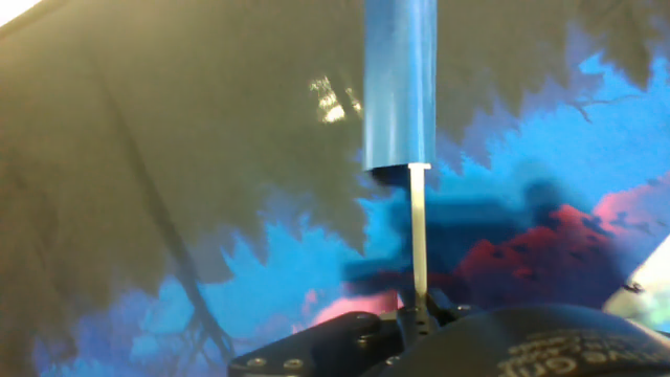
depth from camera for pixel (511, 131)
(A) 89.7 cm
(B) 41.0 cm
(B) 41.0 cm
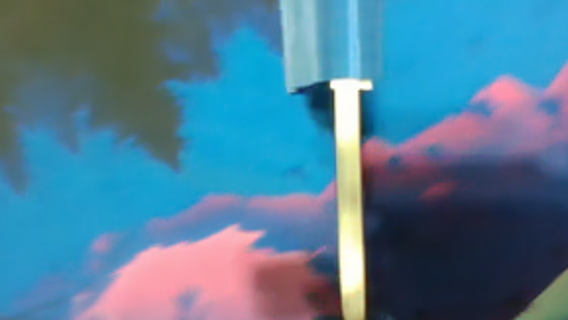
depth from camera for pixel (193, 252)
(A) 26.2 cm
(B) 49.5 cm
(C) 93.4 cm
(B) 49.5 cm
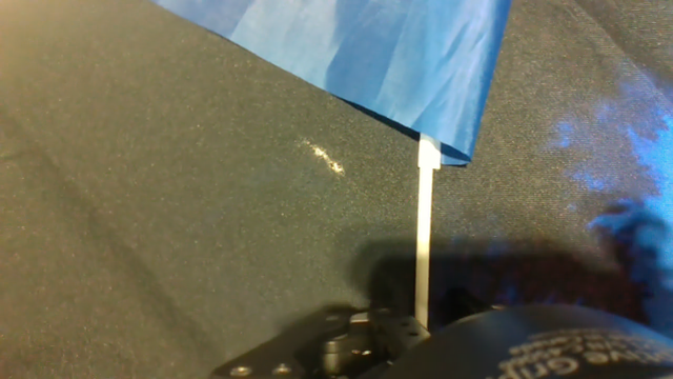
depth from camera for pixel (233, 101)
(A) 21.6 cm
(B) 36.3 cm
(A) 21.6 cm
